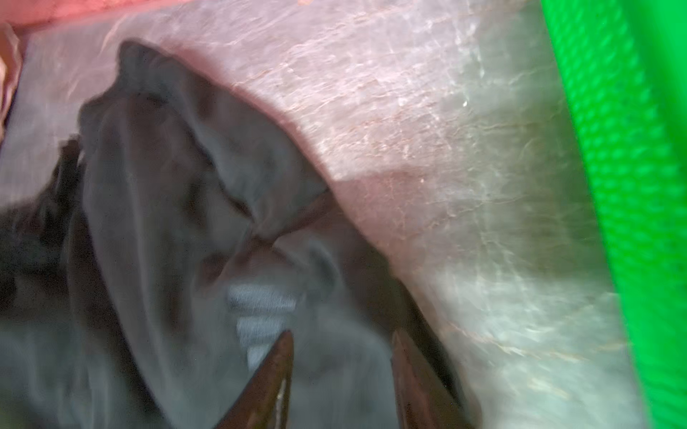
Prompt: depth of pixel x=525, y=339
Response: 14.7 cm

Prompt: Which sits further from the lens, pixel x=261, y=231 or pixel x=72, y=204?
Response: pixel x=72, y=204

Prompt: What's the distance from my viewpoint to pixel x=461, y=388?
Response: 15.0 cm

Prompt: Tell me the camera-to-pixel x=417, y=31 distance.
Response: 19.7 cm

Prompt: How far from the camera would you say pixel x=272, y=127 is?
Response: 20.4 cm

